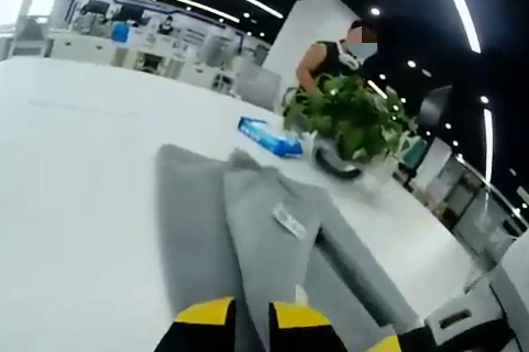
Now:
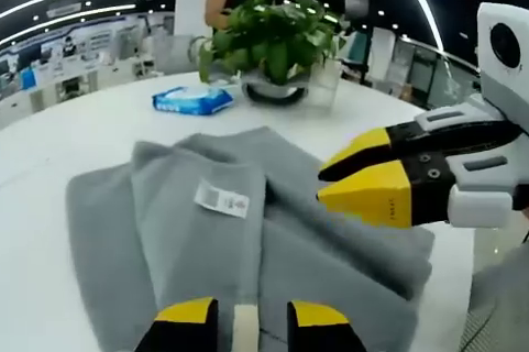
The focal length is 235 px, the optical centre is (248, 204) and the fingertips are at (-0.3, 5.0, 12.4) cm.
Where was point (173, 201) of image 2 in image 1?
[258, 207]
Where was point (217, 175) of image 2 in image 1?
[289, 204]
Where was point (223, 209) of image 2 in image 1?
[290, 228]
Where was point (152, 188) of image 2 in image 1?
[242, 189]
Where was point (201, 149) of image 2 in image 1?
[277, 181]
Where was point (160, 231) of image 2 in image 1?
[246, 222]
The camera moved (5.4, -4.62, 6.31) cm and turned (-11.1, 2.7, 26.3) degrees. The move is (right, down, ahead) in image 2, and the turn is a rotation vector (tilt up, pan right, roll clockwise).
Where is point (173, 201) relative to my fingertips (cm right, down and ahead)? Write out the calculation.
In image 1: (258, 207)
Lens distortion: small
With the camera's turn undone = (258, 207) rotated by (11.1, -2.7, -26.3) degrees = (237, 160)
Disparity in x = 237 − 173 = 64 px
Pixels from centre = 237 − 248 = -11 px
Depth = (focal length × move right − pixels from centre × move ahead) ÷ disparity = (235 × 5.4 − (-11) × 6.31) ÷ 64 = (1269 − (-69.41)) ÷ 64 = 1338.41 ÷ 64 = 20.9 cm
Right of the camera ≈ -7.0 cm
Down from the camera ≈ -0.2 cm
From the fingertips = (right, down, depth) − fingertips = (-7.0, -0.2, 20.9) − (-0.3, 5.0, 12.4) = (-6.7, -5.2, 8.5) cm
Between the fingers? no
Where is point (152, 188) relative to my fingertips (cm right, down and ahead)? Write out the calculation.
In image 1: (242, 189)
Lens distortion: too large to triangulate
Depth by eye ≈ 21.2 cm
Right of the camera ≈ -9.3 cm
Down from the camera ≈ -1.5 cm
From the fingertips = (right, down, depth) − fingertips = (-9.3, -1.5, 21.2) − (-0.3, 5.0, 12.4) = (-9.0, -6.5, 8.8) cm
Between the fingers? no
